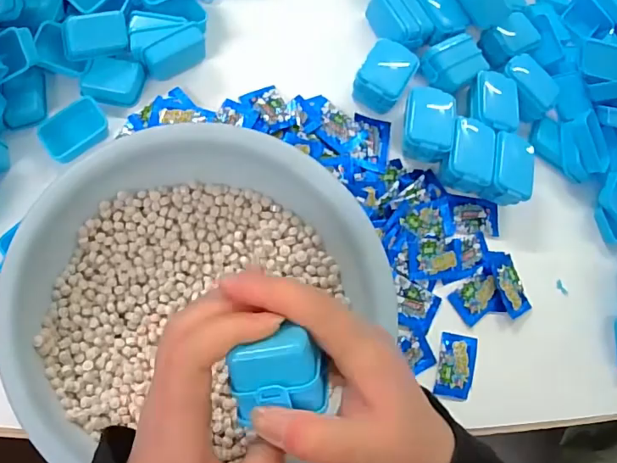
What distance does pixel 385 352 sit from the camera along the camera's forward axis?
0.246m

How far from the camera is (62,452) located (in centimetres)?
28.3

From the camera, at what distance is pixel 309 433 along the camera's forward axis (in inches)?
8.19

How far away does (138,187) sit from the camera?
0.376 meters

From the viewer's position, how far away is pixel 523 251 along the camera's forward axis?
46.3cm

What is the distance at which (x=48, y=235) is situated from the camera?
1.046 feet

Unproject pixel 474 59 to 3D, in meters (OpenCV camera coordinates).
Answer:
(0.159, -0.166, 0.464)

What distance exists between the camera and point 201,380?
0.216 meters

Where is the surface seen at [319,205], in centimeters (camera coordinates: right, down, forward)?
(0.8, -1.8, 36.4)

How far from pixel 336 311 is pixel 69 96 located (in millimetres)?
349

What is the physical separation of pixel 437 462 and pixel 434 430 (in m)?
0.018

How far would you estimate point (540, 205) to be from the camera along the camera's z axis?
0.476 meters

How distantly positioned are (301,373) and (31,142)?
34.6cm

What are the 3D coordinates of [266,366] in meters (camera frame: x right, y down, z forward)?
(-0.018, 0.057, 0.217)

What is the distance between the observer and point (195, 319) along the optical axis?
0.227 meters
